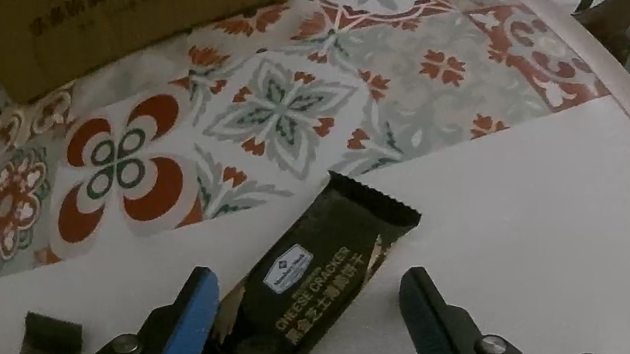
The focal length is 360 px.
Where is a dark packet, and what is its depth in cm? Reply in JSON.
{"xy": [285, 304], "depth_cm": 11.4}
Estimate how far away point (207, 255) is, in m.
0.139
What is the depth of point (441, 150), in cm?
15.4
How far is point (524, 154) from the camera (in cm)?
14.8
